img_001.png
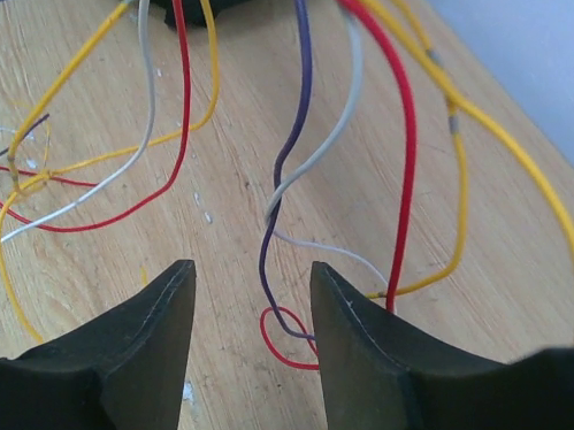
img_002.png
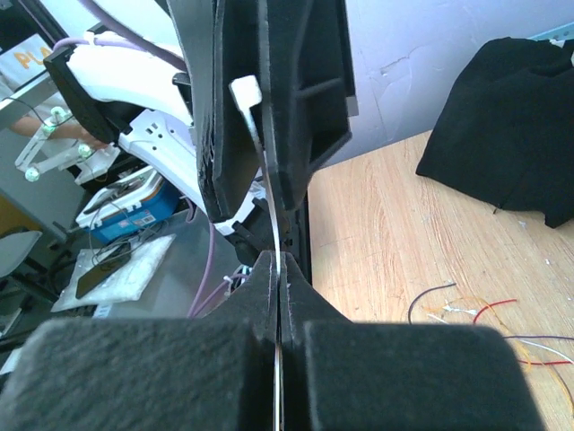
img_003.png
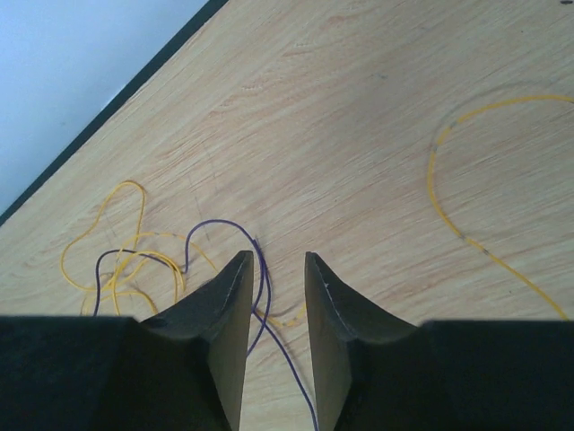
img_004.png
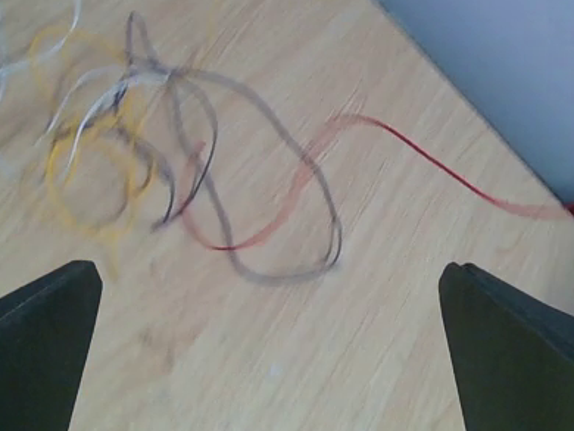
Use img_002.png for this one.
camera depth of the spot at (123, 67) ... 35 centimeters.
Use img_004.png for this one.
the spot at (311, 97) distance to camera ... 51 centimeters.
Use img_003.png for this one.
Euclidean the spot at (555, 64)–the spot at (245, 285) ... 17 centimeters.
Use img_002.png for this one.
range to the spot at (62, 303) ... 83 centimeters.
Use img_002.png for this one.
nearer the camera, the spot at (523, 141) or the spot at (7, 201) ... The spot at (523, 141).
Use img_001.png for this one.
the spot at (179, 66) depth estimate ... 36 centimeters.
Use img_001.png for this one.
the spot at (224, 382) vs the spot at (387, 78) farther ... The spot at (387, 78).
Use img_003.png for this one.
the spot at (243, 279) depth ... 11 centimeters.
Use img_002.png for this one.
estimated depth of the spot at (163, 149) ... 45 centimeters.
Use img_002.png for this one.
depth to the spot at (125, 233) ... 92 centimeters.
